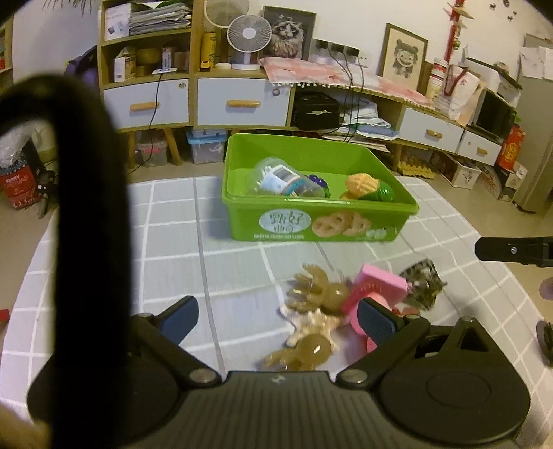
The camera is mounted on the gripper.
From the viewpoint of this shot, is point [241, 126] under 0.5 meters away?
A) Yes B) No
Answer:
B) No
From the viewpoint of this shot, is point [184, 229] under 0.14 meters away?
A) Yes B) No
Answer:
B) No
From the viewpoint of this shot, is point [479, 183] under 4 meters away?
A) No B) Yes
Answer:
B) Yes
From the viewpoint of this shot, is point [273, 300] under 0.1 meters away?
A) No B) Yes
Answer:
A) No
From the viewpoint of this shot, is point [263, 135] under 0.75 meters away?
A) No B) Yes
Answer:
B) Yes
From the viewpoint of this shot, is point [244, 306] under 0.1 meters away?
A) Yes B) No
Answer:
B) No
